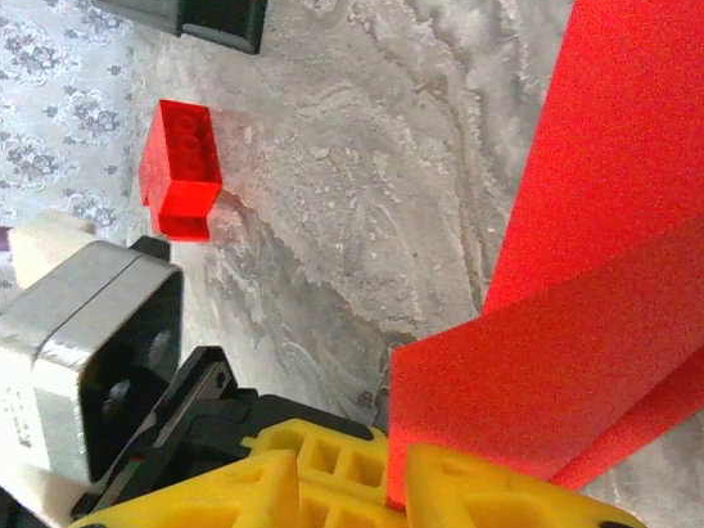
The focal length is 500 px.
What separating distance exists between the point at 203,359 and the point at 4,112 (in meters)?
0.521

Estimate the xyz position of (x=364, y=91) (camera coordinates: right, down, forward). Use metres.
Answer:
(0.004, -0.063, 0.186)

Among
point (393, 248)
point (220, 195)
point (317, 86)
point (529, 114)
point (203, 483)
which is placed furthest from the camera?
point (220, 195)

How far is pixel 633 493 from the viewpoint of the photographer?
0.104 meters

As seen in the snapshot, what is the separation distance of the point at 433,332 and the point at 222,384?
8.5 cm

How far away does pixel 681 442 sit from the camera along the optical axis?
3.80 inches

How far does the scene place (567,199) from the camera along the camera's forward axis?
0.336 feet

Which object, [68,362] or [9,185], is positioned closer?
[68,362]

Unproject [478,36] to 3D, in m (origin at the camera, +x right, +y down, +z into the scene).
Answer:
(0.035, -0.063, 0.141)

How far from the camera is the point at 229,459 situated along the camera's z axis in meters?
0.144

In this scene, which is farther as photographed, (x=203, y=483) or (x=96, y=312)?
(x=96, y=312)

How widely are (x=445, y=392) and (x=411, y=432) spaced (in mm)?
13

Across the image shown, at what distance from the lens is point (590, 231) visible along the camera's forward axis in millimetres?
97

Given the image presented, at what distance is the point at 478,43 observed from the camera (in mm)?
141

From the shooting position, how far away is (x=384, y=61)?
176 mm

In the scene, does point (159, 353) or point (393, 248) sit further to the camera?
point (393, 248)

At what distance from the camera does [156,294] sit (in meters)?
0.113

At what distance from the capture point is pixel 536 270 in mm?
107

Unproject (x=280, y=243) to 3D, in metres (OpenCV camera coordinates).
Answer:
(-0.035, -0.010, 0.245)

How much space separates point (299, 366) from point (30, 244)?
0.128 metres

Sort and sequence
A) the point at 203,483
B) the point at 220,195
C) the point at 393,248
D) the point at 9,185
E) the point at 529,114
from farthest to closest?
the point at 9,185
the point at 220,195
the point at 393,248
the point at 529,114
the point at 203,483

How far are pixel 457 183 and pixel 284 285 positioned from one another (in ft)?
0.391

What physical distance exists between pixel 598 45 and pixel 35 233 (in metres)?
0.138
